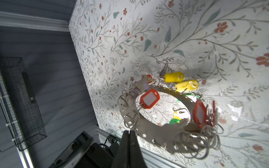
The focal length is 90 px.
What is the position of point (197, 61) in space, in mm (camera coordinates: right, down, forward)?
(141, -40, 196)

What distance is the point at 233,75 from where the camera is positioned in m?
0.17

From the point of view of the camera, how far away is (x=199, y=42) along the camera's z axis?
0.610ft

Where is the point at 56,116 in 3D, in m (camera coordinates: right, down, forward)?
(-0.463, 0.209, 0.598)

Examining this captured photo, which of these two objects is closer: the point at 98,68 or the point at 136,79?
the point at 136,79

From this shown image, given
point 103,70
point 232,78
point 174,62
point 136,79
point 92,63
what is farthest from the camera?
point 92,63

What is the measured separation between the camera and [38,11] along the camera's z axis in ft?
1.75

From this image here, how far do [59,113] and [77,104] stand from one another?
11.3cm

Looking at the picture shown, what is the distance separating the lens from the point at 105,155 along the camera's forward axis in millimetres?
154

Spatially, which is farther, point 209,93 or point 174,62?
point 174,62

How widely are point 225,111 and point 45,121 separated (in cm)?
80.2

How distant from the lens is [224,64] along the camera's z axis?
169 mm

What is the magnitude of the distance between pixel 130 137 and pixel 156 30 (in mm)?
241

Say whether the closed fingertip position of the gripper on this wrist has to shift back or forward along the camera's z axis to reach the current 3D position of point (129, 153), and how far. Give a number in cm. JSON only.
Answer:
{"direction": "back", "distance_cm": 2.7}

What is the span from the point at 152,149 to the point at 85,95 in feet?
1.92

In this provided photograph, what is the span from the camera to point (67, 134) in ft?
2.04

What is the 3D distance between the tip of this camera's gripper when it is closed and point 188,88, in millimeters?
177

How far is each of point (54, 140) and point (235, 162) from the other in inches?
31.36

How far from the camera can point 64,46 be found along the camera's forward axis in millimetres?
679

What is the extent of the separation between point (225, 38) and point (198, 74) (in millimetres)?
70

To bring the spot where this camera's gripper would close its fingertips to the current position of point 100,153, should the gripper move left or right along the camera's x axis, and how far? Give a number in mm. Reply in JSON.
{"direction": "left", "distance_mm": 46}

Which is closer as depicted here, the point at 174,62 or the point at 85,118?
the point at 174,62

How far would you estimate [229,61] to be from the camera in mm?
165

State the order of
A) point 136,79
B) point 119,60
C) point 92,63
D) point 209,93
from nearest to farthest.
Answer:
point 209,93, point 136,79, point 119,60, point 92,63

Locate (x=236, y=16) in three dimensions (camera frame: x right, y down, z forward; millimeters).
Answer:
(168, -96, 148)

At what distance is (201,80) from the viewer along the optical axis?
0.651 ft

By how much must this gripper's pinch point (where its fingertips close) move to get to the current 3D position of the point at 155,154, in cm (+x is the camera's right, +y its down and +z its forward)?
(9.7, 19.8, 25.2)
